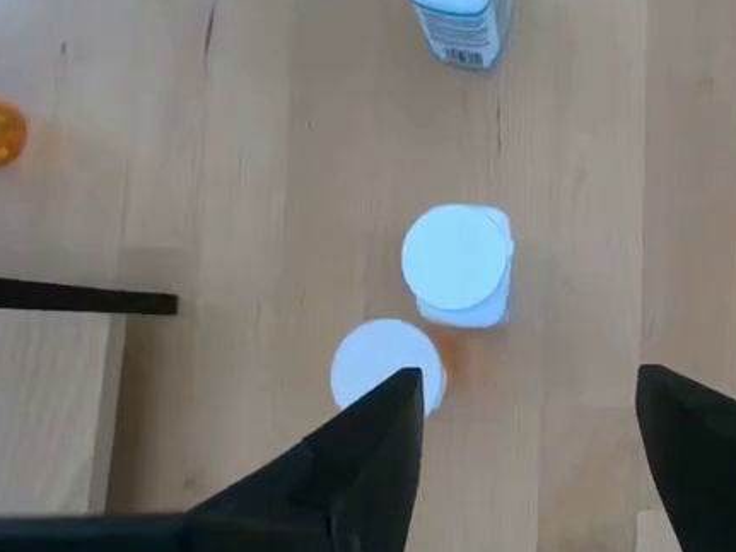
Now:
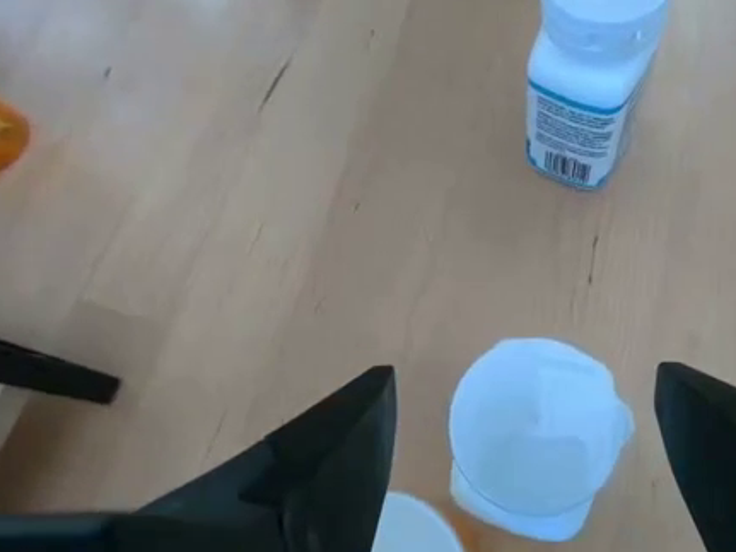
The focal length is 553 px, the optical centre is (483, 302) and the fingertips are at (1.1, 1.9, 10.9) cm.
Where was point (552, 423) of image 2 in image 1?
[464, 258]
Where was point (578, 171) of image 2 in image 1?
[472, 58]
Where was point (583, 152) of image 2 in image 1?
[471, 45]
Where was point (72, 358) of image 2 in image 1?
[134, 288]
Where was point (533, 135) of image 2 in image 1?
[430, 37]
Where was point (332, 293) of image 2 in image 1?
[308, 199]
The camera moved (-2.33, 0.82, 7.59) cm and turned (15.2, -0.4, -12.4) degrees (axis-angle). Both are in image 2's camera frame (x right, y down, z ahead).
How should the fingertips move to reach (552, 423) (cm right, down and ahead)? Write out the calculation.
Match in image 1: (464, 258)
Lens distortion: small
Without the rotation = (464, 258) rotated by (-15.2, 0.4, 12.4) degrees = (462, 402)
Parallax in x = 462 - 552 = -90 px
Pixels from centre = 462 - 483 = -21 px
Depth = (focal length × move right - pixels from centre × move ahead) / parallax = (553 × (-2.33) - (-21) × 7.59) / (-90) = (-1288.49 - (-159.39)) / (-90) = -1129.1 / (-90) = 12.5 cm
Right of the camera = (x - centre x) × depth / focal length = (552 - 483) × 12.5 / 553 = 1.6 cm
Down from the camera = (y - centre y) × depth / focal length = (423 - 302) × 12.5 / 553 = 2.7 cm
Offset = (right, down, depth) - fingertips = (1.6, 2.7, 12.5) - (1.1, 1.9, 10.9) = (0.5, 0.8, 1.6) cm
Would the fingertips close on that exact spot? maybe
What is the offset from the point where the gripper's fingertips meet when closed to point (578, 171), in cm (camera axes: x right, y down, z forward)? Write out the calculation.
Match in image 1: (472, 58)
Lens distortion: small
Without the rotation = (472, 58) rotated by (-15.2, 0.4, 12.4) degrees = (510, 221)
Parallax in x = 510 - 578 = -68 px
Pixels from centre = 510 - 483 = 27 px
Depth = (focal length × move right - pixels from centre × move ahead) / parallax = (553 × (-2.33) - 27 × 7.59) / (-68) = (-1288.49 - 204.93) / (-68) = -1493.42 / (-68) = 22.0 cm
Right of the camera = (x - centre x) × depth / focal length = (578 - 483) × 22.0 / 553 = 3.8 cm
Down from the camera = (y - centre y) × depth / focal length = (171 - 302) × 22.0 / 553 = -5.2 cm
Offset = (right, down, depth) - fingertips = (3.8, -5.2, 22.0) - (1.1, 1.9, 10.9) = (2.7, -7.1, 11.1) cm
Would the fingertips close on that exact spot? no
